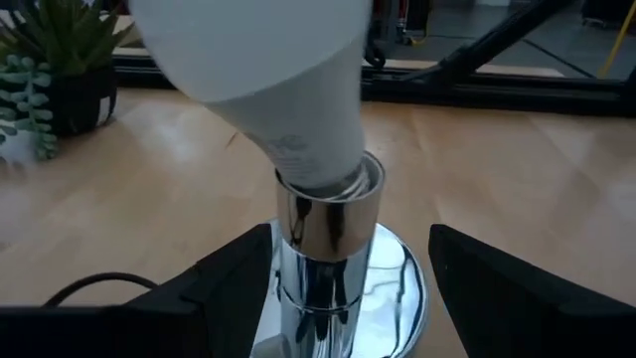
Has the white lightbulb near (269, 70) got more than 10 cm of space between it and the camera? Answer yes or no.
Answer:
no
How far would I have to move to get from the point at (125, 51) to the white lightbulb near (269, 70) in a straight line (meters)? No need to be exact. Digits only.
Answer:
0.56
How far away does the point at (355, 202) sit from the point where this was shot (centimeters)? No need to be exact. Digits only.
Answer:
11
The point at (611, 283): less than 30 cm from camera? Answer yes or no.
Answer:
yes
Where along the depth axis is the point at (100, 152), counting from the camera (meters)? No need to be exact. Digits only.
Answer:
0.27
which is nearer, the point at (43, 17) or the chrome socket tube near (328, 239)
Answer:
chrome socket tube near (328, 239)
